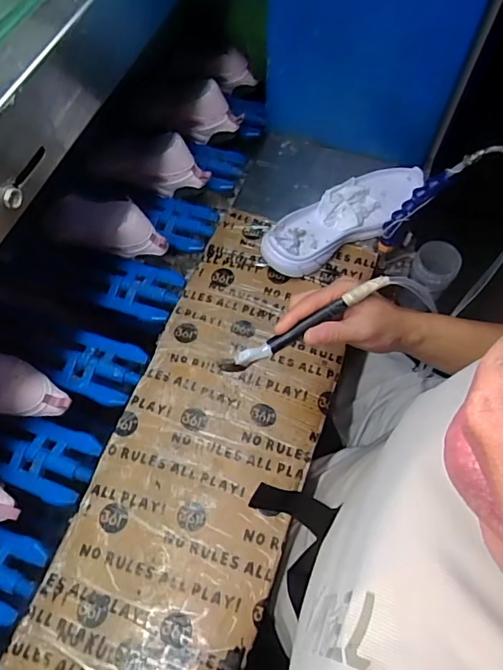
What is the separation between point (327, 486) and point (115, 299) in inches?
16.31

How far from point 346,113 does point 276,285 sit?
0.354 meters

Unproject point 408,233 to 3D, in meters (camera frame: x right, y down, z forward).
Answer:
(0.263, -0.170, 0.805)

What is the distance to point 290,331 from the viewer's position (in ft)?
1.500

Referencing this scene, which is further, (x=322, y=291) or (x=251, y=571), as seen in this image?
(x=251, y=571)

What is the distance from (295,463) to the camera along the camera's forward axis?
0.589 metres

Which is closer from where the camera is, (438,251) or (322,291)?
(322,291)

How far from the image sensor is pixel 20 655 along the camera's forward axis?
1.631 feet

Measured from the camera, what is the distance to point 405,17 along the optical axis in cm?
66.4

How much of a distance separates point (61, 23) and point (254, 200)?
17.48 inches

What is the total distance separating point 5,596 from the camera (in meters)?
0.557

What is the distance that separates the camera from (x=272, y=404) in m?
0.624

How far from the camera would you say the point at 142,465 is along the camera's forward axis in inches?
23.09

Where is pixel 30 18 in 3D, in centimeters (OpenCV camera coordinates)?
(-17.5, -25.0, 37.9)

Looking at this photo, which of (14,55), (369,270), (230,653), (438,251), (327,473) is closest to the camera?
(14,55)

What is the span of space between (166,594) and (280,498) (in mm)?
162

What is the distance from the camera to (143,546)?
0.547 metres

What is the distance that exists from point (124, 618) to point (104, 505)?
0.397ft

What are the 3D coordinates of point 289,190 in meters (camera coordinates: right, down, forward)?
(0.063, -0.244, 0.809)

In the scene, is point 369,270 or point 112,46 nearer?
point 112,46

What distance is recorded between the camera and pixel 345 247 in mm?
731

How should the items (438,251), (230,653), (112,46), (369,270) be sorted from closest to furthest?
1. (112,46)
2. (230,653)
3. (369,270)
4. (438,251)

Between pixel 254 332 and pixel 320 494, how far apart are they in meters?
0.230
